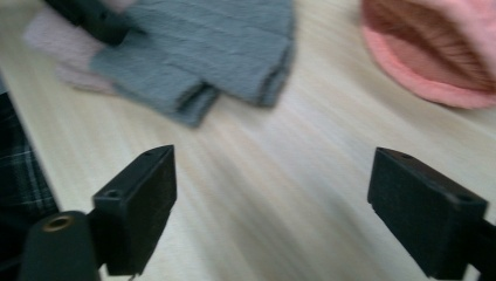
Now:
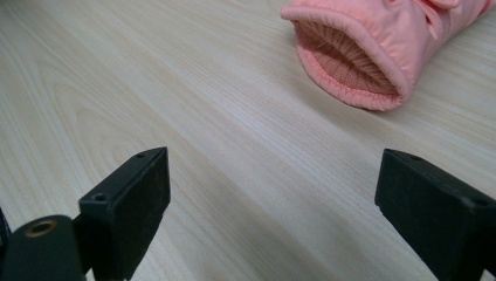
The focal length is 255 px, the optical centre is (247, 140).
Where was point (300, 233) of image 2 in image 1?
[362, 239]
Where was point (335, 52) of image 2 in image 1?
[412, 35]
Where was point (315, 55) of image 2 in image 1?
[384, 38]
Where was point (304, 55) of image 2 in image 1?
[371, 37]
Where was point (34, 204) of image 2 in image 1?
[78, 181]
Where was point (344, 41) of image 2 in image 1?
[437, 24]
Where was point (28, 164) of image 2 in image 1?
[71, 139]
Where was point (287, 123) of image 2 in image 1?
[348, 115]
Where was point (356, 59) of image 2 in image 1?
[445, 46]
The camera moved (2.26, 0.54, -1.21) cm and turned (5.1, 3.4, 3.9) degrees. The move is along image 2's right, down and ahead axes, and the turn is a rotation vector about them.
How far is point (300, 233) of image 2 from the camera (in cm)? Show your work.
In image 1: (362, 239)
Lens distortion: small
Corrected for the turn = (362, 239) rotated by (-5.1, -3.4, -3.9) degrees = (355, 255)
Disparity in x = 355 - 300 = 55 px
Pixels from centre = 355 - 247 = 108 px
Depth = (focal length × move right - pixels from centre × move ahead) / disparity = (255 × 2.26 - 108 × (-1.21)) / 55 = (576.3 - (-130.68)) / 55 = 706.98 / 55 = 12.9 cm
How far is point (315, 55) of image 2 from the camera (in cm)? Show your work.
In image 1: (384, 38)
Lens distortion: small
Corrected for the turn = (384, 38) rotated by (-5.1, -3.4, -3.9) degrees = (355, 58)
Disparity in x = 355 - 315 = 40 px
Pixels from centre = 355 - 247 = 108 px
Depth = (focal length × move right - pixels from centre × move ahead) / disparity = (255 × 2.26 - 108 × (-1.21)) / 40 = (576.3 - (-130.68)) / 40 = 706.98 / 40 = 17.7 cm
